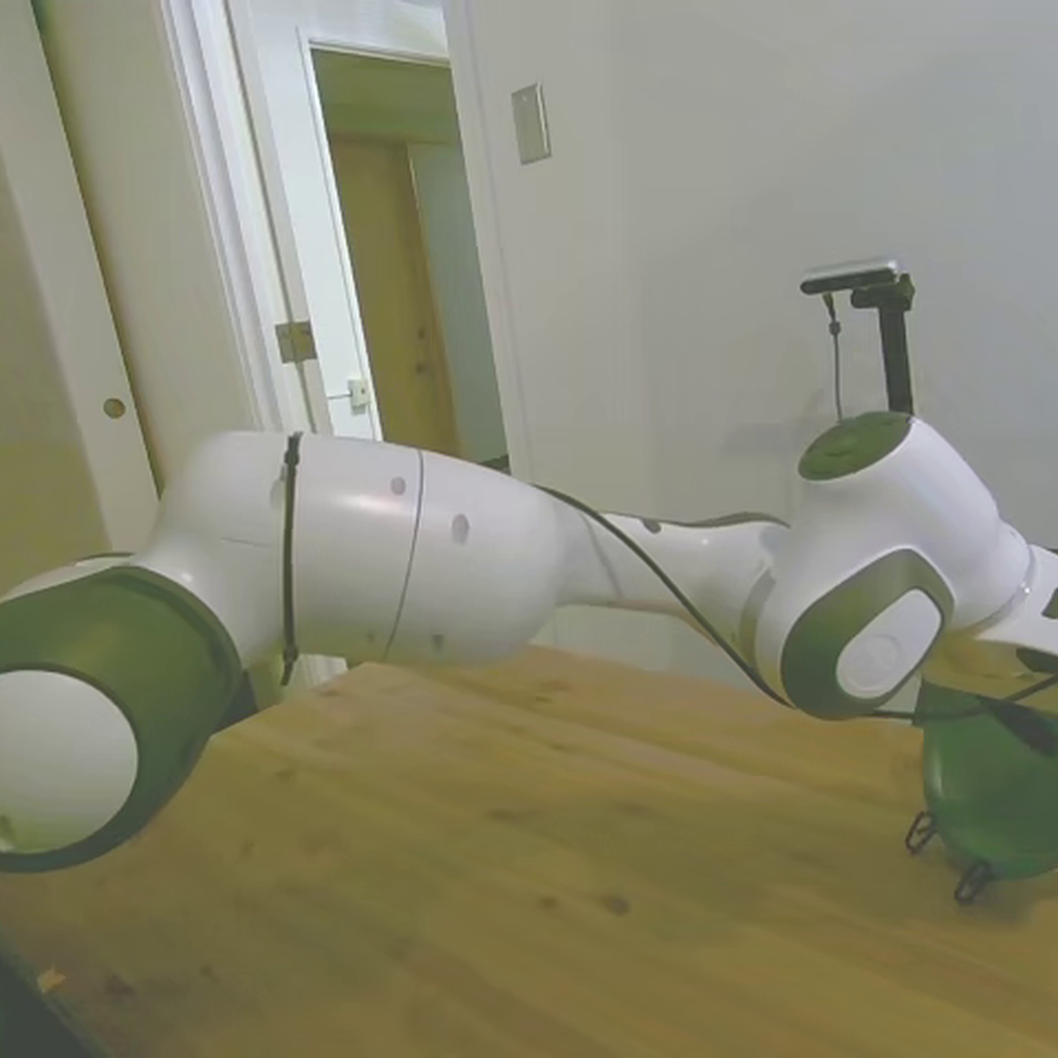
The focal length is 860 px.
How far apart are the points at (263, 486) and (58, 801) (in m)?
0.144
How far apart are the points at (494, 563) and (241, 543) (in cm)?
11.1
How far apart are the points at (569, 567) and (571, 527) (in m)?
0.027
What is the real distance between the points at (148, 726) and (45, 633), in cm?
4.9
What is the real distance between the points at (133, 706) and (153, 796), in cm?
3.9
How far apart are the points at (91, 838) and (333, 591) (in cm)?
13.0
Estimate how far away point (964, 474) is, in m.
0.483
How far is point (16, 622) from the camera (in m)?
0.313
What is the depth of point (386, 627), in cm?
39.6
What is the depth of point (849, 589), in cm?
46.8
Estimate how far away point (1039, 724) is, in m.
0.644
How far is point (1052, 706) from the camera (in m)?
0.562
